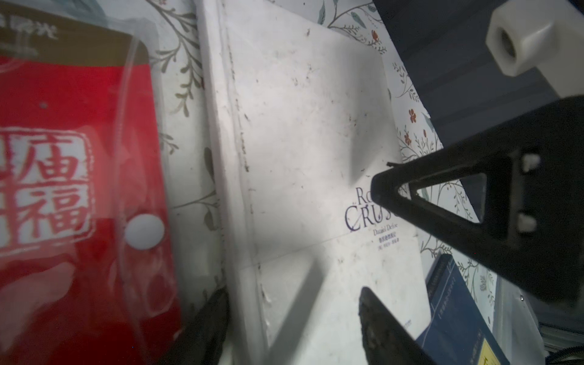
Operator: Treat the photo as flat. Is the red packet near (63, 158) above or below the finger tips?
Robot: above
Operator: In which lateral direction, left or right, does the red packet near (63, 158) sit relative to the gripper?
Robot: left
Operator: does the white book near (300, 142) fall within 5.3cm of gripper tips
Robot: no
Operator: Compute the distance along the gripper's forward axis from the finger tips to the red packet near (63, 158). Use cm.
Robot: roughly 0.5cm
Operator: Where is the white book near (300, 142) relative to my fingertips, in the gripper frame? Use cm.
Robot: right by 0.6cm, up by 5.4cm, forward by 5.5cm
